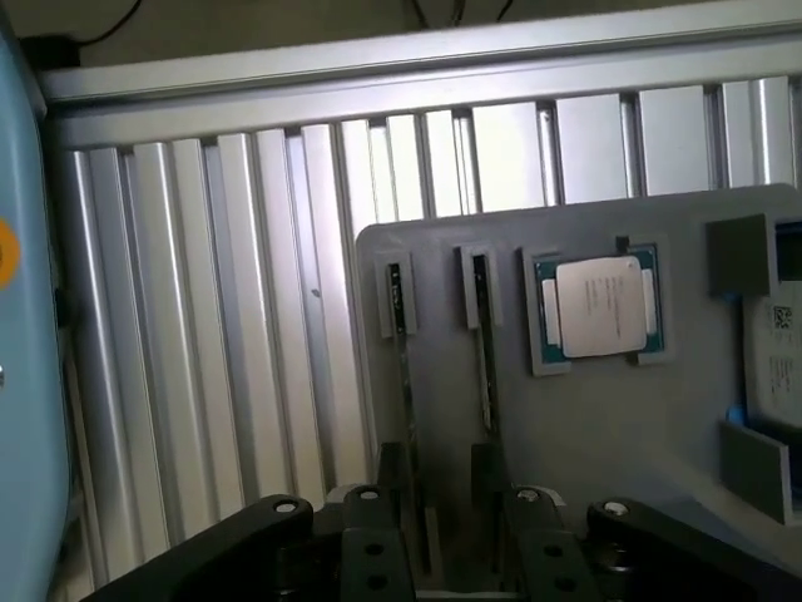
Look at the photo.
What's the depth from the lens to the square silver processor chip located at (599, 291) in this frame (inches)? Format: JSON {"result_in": 8.4}
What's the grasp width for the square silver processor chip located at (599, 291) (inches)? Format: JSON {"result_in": 1.5}
